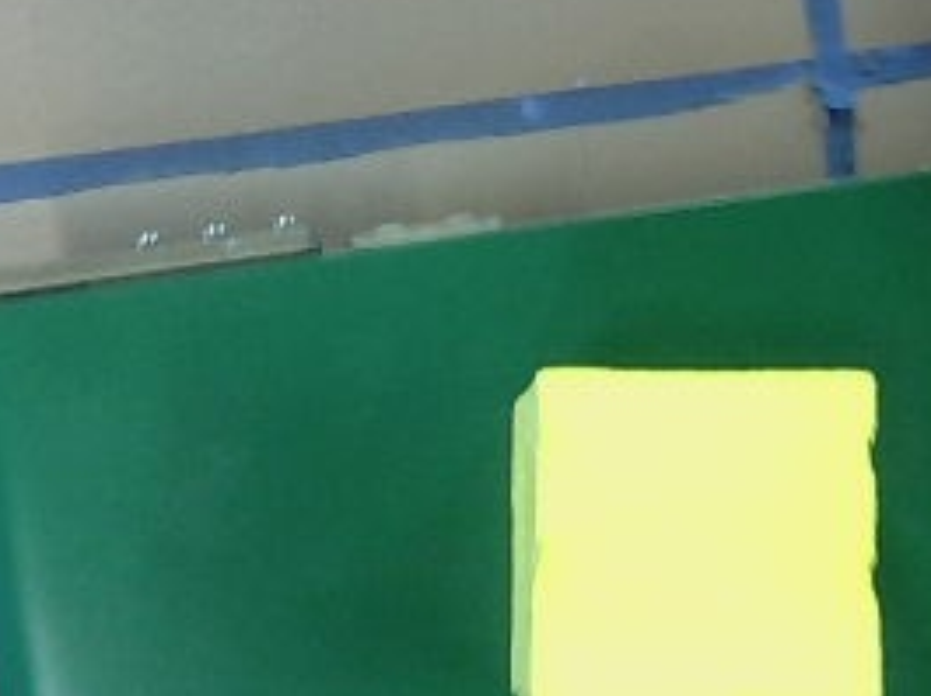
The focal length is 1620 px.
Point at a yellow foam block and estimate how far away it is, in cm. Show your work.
Position in the image: (694, 508)
Edges: (516, 545), (873, 545)
Span in pixels = 873 - 516 = 357 px
Real span ≈ 7.0 cm
Depth = focal length × real span / span in pixels = 1620 × 7.0 / 357 = 31.8 cm
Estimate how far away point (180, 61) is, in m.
0.40
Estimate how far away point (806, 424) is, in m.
0.32
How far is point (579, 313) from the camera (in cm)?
33.5
